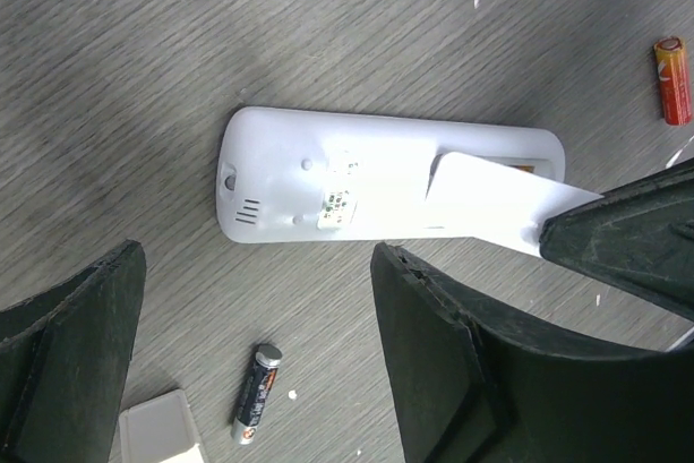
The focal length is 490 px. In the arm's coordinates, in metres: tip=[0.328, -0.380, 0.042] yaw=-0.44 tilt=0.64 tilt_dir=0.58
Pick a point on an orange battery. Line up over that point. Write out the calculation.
Orange battery: at (669, 46)
Spot straight below the gripper: (253, 239)
Gap right in the picture ≈ 0.198 m
Gap up in the picture ≈ 0.057 m
Picture right, in the arm's axes = (cos(yaw), sin(yaw)) = (cos(-0.44), sin(-0.44)) = (0.905, -0.426)
Picture up, in the arm's axes = (-sin(yaw), cos(yaw)) = (0.426, 0.905)
Move = gap right · picture right + gap up · picture up = 0.198 · (0.905, -0.426) + 0.057 · (0.426, 0.905) = (0.203, -0.033) m
Target = tip + move = (0.328, -0.380) + (0.203, -0.033) = (0.531, -0.413) m
Distance to move = √(0.203² + (-0.033)²) = 0.206 m
Lined up already (within 0.02 m)? 0.206 ≥ 0.02, so no
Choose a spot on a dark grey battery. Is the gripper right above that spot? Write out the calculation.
Dark grey battery: at (266, 360)
Spot straight below the gripper: (253, 239)
Gap right in the picture ≈ 0.008 m
Gap up in the picture ≈ -0.058 m
Picture right, in the arm's axes = (cos(yaw), sin(yaw)) = (cos(-0.44), sin(-0.44)) = (0.905, -0.426)
Picture up, in the arm's axes = (-sin(yaw), cos(yaw)) = (0.426, 0.905)
Move = gap right · picture right + gap up · picture up = 0.008 · (0.905, -0.426) + (-0.058) · (0.426, 0.905) = (-0.017, -0.056) m
Target = tip + move = (0.328, -0.380) + (-0.017, -0.056) = (0.311, -0.436) m
Distance to move = √((-0.017)² + (-0.056)²) = 0.059 m
Lined up (within 0.02 m)? 0.059 ≥ 0.02, so no
